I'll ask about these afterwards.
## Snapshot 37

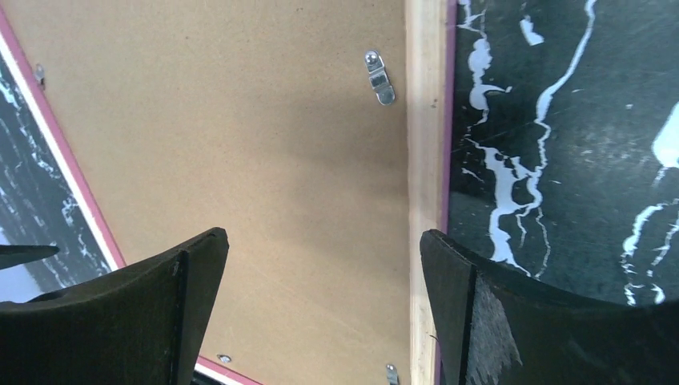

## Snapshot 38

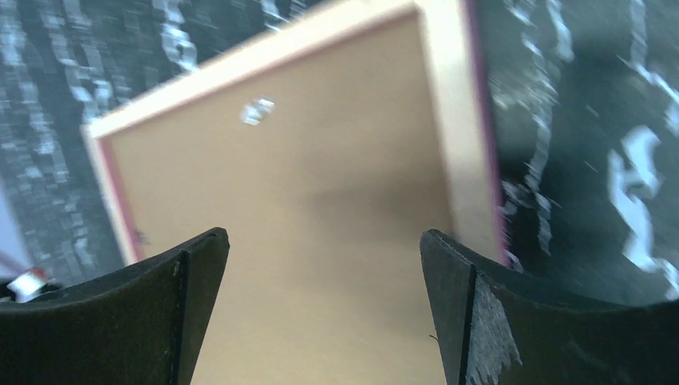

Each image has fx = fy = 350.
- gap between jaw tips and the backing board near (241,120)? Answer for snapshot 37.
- roughly 0.102 metres
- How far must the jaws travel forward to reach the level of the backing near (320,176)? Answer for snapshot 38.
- Roughly 0.058 metres ahead of the tips.
